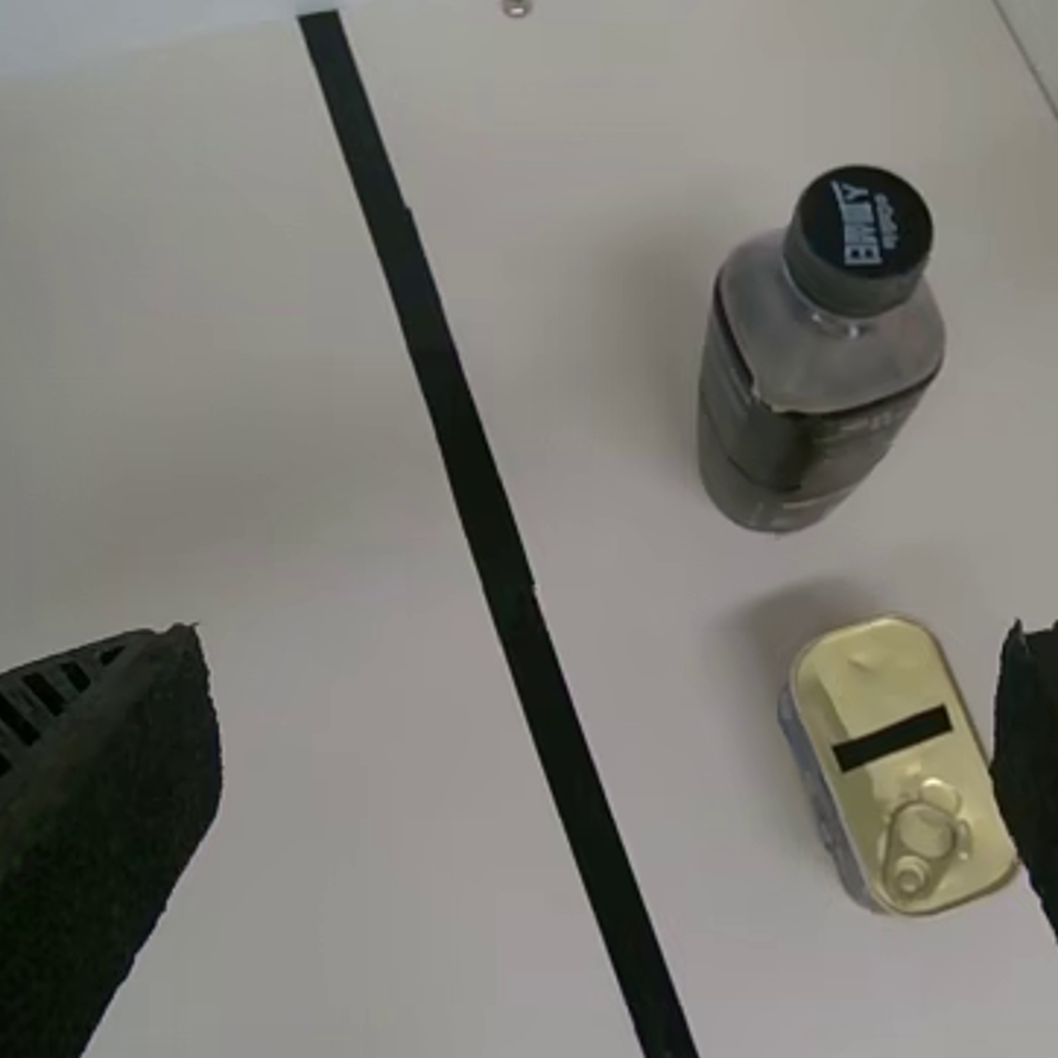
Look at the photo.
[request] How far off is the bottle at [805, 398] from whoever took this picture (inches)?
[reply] 13.7 in.
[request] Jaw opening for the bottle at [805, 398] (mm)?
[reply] 75 mm.
